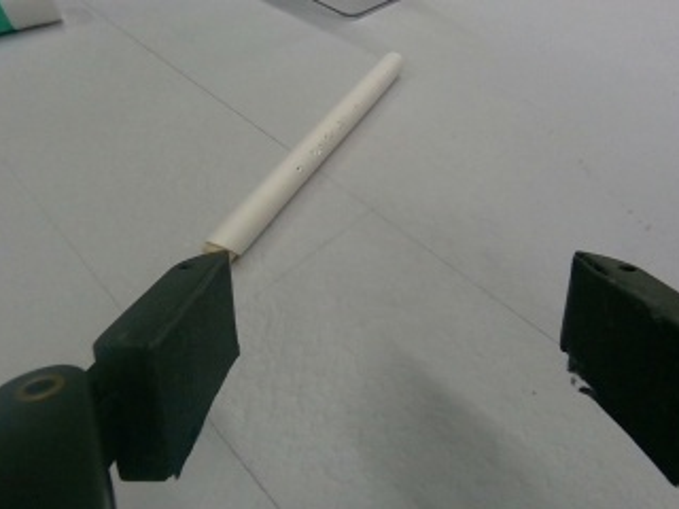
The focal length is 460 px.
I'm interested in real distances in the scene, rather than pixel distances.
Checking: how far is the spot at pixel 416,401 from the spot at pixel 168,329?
It's about 3.5 inches.
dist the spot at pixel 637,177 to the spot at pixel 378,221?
Around 4.6 inches.
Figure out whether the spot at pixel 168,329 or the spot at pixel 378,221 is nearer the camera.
The spot at pixel 168,329.
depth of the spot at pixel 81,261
The spot at pixel 81,261 sits about 6.6 inches away.
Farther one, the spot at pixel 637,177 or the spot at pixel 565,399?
My answer is the spot at pixel 637,177.
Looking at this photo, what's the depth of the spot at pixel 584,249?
Roughly 6.7 inches.
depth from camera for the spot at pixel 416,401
About 5.3 inches.
